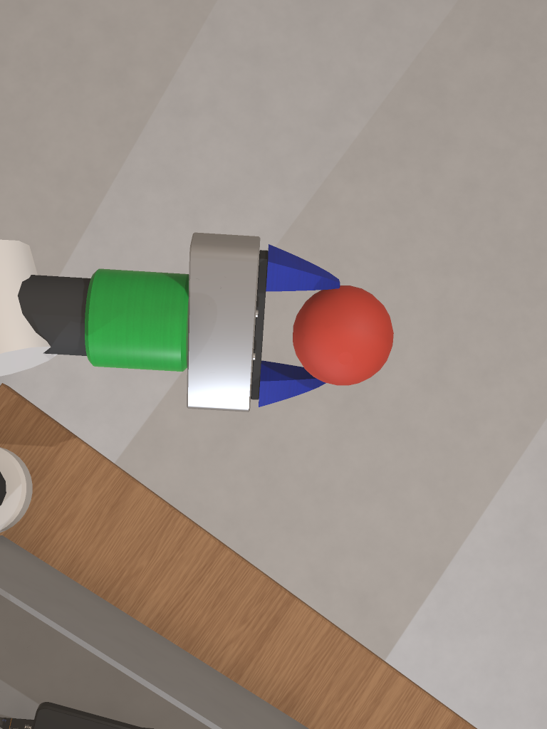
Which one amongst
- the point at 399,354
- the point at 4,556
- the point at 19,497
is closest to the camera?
the point at 4,556

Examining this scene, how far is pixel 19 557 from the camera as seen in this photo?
3.014 ft

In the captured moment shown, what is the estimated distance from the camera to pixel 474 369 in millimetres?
1735

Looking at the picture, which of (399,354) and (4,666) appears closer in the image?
(4,666)

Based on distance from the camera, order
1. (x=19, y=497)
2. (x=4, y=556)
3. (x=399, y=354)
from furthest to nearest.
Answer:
(x=399, y=354) → (x=19, y=497) → (x=4, y=556)

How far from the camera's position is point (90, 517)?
3.224 ft

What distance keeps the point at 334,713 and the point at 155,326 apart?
54.4 centimetres

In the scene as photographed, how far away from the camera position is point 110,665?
0.96 meters

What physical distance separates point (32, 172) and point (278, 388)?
4.177ft

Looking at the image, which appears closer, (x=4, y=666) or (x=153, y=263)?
(x=4, y=666)

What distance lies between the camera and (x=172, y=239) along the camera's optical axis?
1759 millimetres

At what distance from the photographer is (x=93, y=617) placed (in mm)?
857

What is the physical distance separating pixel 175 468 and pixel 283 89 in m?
0.78

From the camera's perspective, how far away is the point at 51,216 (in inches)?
69.30

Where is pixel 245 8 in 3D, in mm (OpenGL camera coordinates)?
(-57, 719, -1836)

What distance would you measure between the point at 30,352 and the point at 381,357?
0.24 metres

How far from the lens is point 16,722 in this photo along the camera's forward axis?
34.55 inches

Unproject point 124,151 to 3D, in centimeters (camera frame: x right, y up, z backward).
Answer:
(-29.1, 41.8, -178.4)

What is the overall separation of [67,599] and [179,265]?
3.207 feet

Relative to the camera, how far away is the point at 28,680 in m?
0.95

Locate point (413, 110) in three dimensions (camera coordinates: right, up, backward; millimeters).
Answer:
(279, 506, -1812)

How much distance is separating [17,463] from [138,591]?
0.613 feet

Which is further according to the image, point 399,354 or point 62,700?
point 399,354
